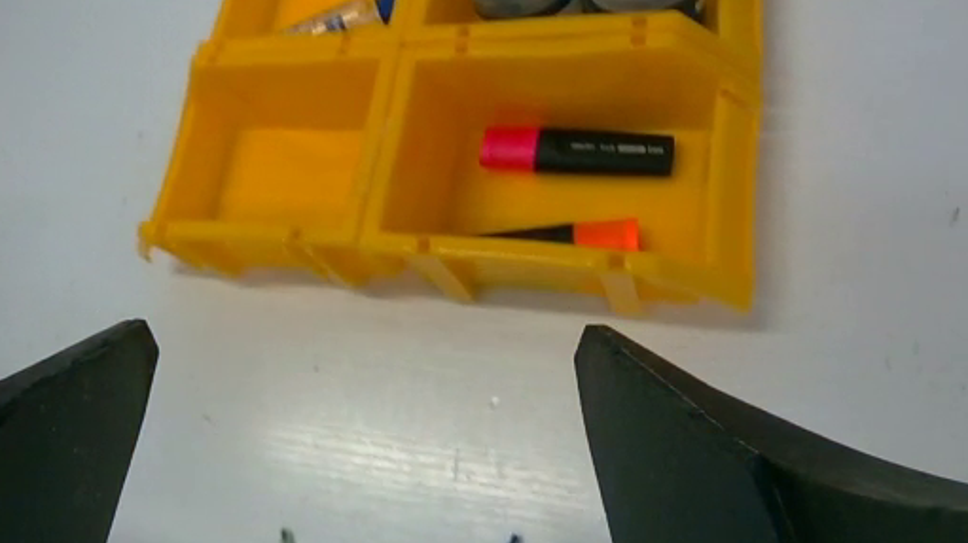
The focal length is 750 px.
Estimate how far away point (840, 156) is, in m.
0.373
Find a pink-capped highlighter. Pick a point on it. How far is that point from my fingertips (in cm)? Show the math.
Where the fingertips would meet: pixel (360, 342), depth ~ 14.9 cm
Pink-capped highlighter: pixel (582, 150), depth ~ 40.6 cm
Forward = object depth - fingertip depth = 40.6 - 14.9 = 25.7 cm
Right of the fingertips ~ 11.1 cm
Down from the fingertips ~ -7.2 cm
Straight-line distance = sqrt(forward**2 + right**2 + down**2) = sqrt(25.7**2 + 11.1**2 + (-7.2)**2) = 28.9 cm
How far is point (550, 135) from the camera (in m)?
0.416
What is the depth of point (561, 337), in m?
0.391
